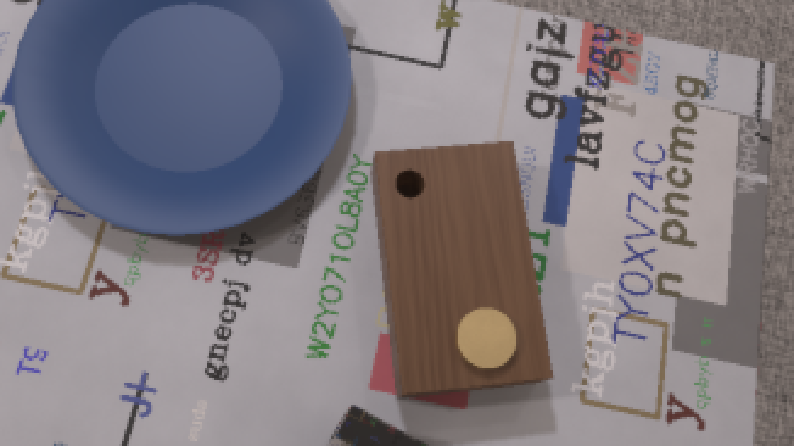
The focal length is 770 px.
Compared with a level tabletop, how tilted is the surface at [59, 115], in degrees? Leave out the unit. 21
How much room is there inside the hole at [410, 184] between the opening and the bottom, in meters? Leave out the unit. 0.028
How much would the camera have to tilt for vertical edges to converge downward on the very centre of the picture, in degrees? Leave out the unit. 16
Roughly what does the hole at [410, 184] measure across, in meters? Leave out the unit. 0.017
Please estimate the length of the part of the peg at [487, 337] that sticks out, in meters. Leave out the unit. 0.006
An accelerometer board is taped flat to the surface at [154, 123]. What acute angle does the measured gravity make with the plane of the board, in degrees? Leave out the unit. 90
